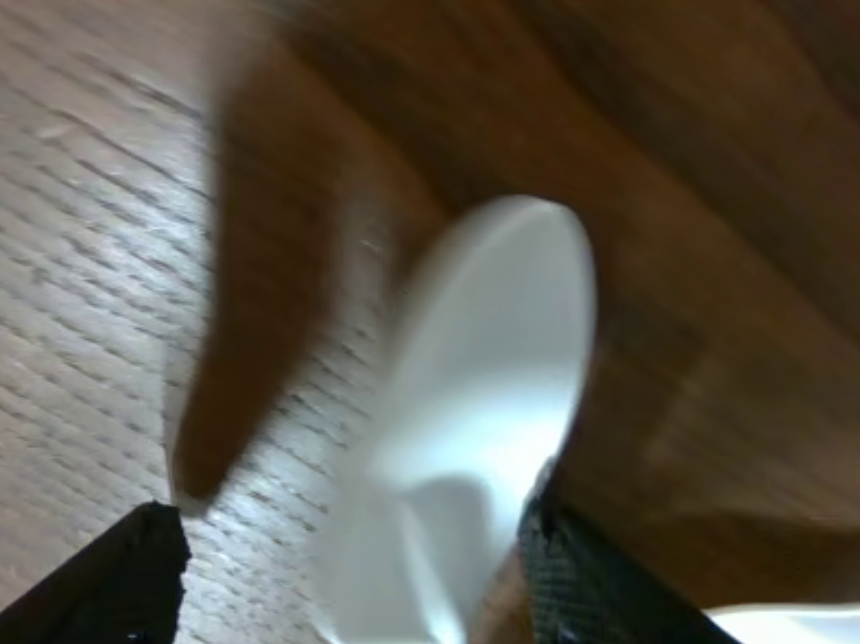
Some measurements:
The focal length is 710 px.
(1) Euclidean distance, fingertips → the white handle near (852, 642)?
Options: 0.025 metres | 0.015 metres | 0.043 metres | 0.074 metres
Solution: 0.074 metres
